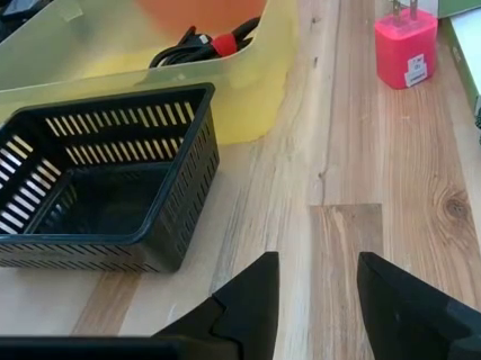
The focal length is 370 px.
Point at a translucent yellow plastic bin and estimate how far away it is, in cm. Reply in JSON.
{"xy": [78, 54], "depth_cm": 38.7}
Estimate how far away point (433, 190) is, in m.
0.196
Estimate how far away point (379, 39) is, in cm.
24.5
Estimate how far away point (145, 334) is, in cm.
18.0
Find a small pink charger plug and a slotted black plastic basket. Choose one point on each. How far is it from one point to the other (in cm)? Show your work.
Small pink charger plug: at (406, 29), depth ~ 23.2 cm
Slotted black plastic basket: at (76, 195), depth ~ 26.0 cm
Gap in the image plane ~ 25.1 cm
Depth gap = 26.0 - 23.2 = 2.8 cm
Straight-line distance = sqrt(gap in the image plane**2 + depth gap**2) = sqrt(25.1**2 + 2.8**2) = 25.3 cm
